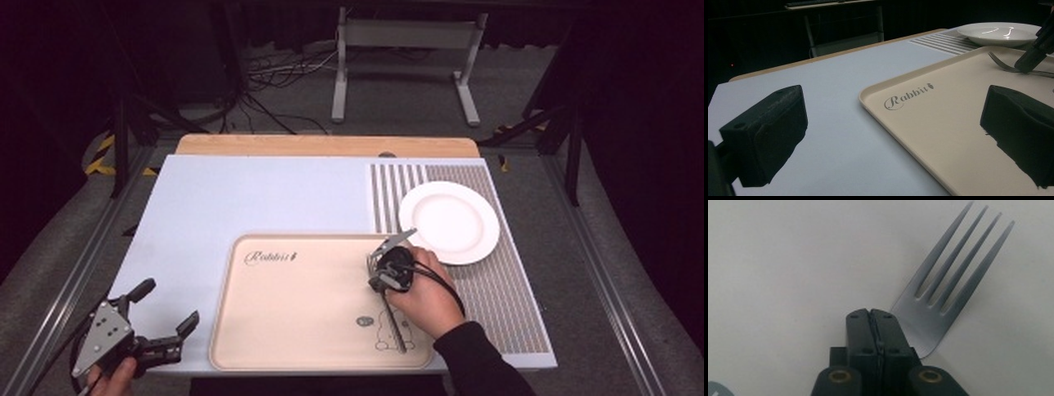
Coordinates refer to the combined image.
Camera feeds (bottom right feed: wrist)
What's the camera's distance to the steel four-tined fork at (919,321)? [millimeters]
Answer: 119
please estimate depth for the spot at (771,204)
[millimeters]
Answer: 133
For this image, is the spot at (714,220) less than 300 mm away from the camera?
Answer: Yep.
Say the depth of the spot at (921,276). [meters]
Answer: 0.125
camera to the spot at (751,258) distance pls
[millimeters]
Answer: 125
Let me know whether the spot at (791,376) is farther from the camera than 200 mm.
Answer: Nope.
